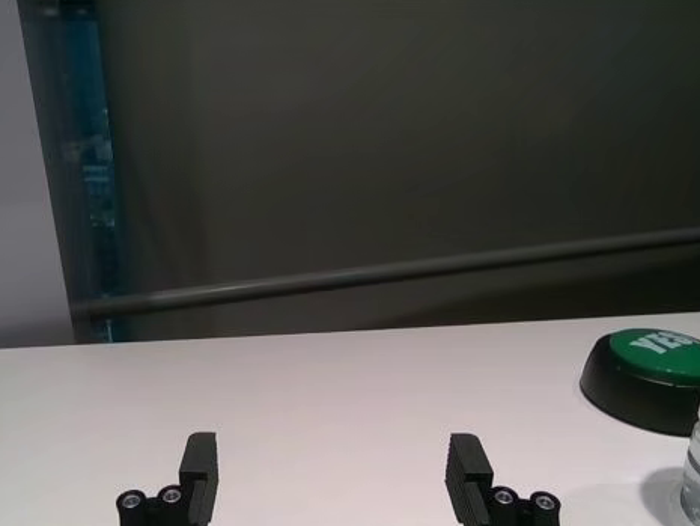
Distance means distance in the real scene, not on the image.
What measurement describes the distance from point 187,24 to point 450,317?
61.6 cm

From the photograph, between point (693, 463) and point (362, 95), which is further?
point (362, 95)

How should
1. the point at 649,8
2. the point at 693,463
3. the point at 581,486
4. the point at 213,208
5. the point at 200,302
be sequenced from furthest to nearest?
the point at 649,8 > the point at 213,208 > the point at 200,302 > the point at 581,486 > the point at 693,463

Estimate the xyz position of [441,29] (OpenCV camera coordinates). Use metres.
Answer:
(0.129, -0.332, 0.866)

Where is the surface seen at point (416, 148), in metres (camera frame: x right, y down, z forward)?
(0.099, -0.172, 0.912)

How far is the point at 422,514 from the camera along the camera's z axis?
0.286 meters

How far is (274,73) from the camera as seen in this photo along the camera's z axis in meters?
0.819

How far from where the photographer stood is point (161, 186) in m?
0.823

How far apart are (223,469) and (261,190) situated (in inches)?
23.43

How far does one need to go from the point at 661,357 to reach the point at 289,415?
0.755 feet

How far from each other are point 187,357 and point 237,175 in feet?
1.494

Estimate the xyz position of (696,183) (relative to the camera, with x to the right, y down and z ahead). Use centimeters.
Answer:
(59.8, -13.7, 107.4)

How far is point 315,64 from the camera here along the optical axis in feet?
2.722

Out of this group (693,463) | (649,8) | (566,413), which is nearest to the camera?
(693,463)

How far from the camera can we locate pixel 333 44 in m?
0.829

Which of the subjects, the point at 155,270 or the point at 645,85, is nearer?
the point at 155,270

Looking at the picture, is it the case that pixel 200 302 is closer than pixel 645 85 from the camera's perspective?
Yes

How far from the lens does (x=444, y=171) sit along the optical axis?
937 millimetres

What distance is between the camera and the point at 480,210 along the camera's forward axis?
97.7cm

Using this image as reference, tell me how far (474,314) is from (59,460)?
0.815 meters

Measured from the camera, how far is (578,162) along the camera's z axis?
99.7 cm

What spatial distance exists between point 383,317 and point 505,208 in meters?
0.266

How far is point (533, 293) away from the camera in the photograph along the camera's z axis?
3.464 ft
